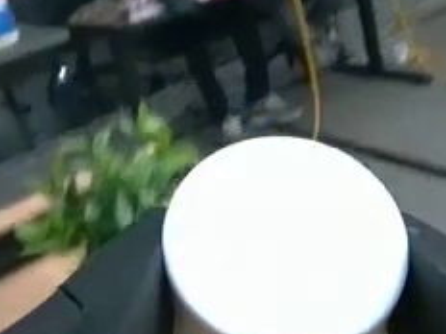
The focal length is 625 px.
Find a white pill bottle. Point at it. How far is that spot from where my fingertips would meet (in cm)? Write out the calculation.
Where the fingertips would meet: at (288, 234), depth ~ 10.9 cm
White pill bottle: at (283, 283), depth ~ 7.6 cm
Forward = object depth - fingertip depth = 7.6 - 10.9 = -3.3 cm
Right of the fingertips ~ -0.4 cm
Down from the fingertips ~ 0.0 cm
Distance = sqrt(forward**2 + right**2 + down**2) = sqrt((-3.3)**2 + (-0.4)**2 + 0.0**2) = 3.3 cm
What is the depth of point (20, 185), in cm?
337.4
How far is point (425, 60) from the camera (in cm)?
356.3
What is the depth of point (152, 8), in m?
2.564
